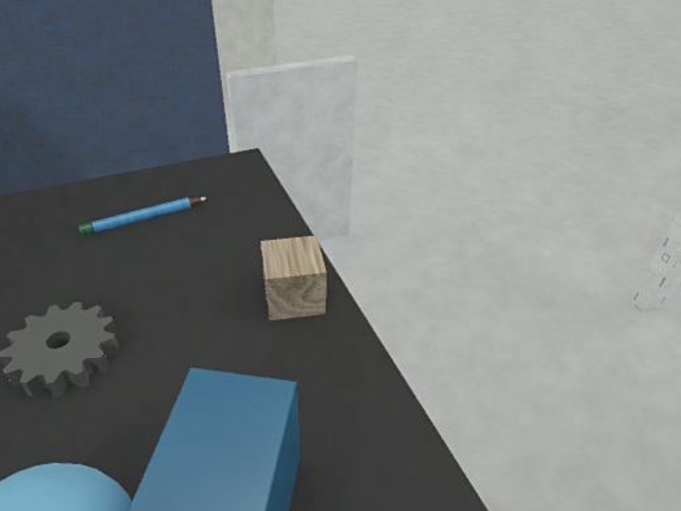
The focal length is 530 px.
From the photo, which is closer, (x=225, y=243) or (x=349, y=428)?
(x=349, y=428)

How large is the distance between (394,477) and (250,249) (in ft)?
0.624

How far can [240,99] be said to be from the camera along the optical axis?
1.389m

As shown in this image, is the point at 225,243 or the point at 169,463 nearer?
the point at 169,463

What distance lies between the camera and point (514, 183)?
212.6 cm

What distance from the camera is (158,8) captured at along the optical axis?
559mm

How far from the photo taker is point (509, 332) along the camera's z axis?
152.5 centimetres

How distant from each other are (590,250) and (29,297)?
181.1 centimetres

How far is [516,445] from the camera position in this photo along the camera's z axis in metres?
1.257

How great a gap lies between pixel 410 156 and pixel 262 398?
2.132m

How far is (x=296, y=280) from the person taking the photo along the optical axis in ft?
1.026

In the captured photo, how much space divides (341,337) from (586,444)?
3.862ft

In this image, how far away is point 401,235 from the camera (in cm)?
185.2

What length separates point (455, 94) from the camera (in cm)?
276.1

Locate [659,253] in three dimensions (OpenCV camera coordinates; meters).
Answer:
(0.888, -0.005, 1.497)

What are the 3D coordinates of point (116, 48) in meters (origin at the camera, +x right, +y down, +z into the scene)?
(-0.239, -0.220, 0.566)
